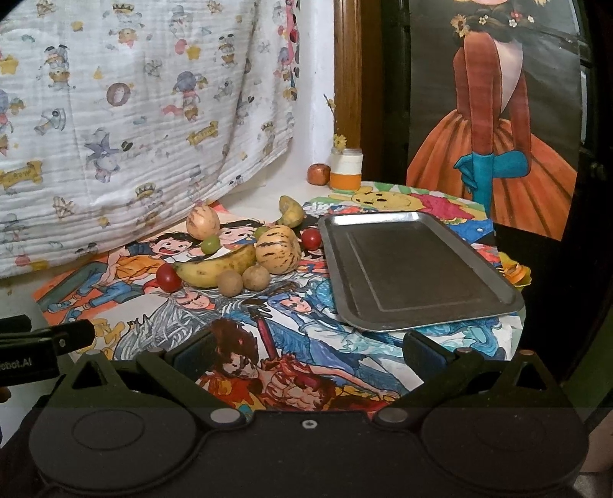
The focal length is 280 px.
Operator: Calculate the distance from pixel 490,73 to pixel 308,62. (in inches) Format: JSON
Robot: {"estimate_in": 21.9}
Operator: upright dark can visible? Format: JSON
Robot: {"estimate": false}
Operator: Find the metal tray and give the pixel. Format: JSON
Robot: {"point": [417, 268]}
